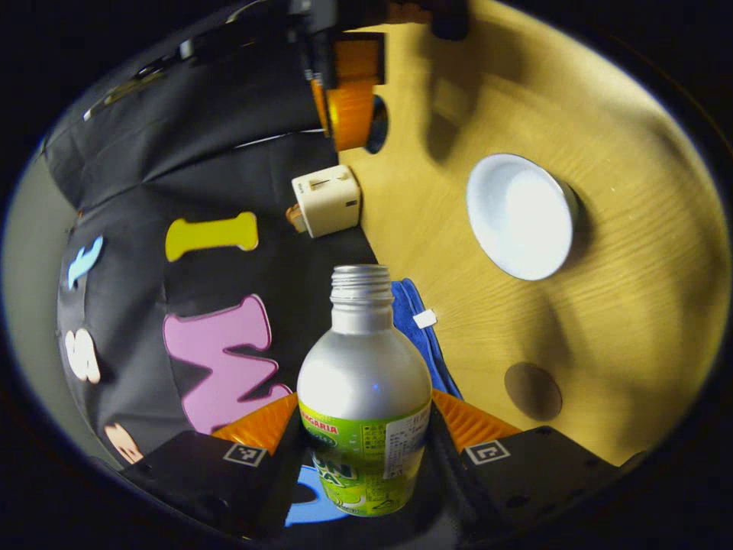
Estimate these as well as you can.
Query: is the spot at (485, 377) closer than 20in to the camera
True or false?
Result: True.
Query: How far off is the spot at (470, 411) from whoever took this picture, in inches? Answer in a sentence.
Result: The distance from the camera to the spot at (470, 411) is 3.9in.
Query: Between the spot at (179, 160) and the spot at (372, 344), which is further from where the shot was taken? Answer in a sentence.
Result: Depth comparison of the spot at (372, 344) and the spot at (179, 160): the farther is the spot at (179, 160).
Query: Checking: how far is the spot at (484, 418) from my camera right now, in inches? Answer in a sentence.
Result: The camera's distance to the spot at (484, 418) comes out to 3.5in.
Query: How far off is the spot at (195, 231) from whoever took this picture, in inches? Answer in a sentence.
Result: The spot at (195, 231) sits 22.5in from the camera.
